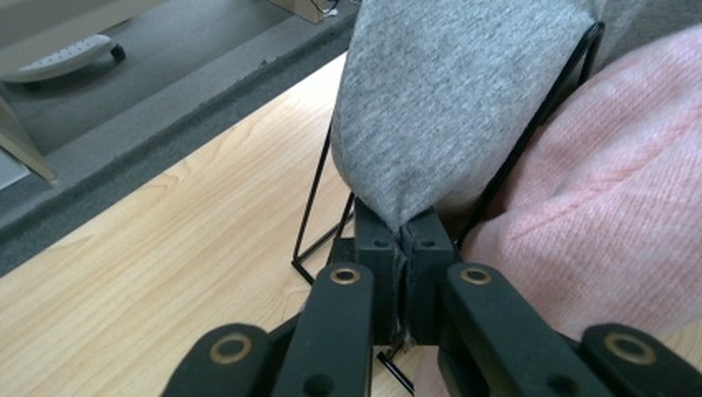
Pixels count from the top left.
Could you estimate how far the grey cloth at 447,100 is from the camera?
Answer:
9.0 cm
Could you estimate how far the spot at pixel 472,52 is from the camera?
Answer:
8.8 cm
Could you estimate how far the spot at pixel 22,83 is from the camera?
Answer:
142.1 cm
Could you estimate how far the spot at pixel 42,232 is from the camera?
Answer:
102.5 cm
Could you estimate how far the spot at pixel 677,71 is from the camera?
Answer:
9.4 cm
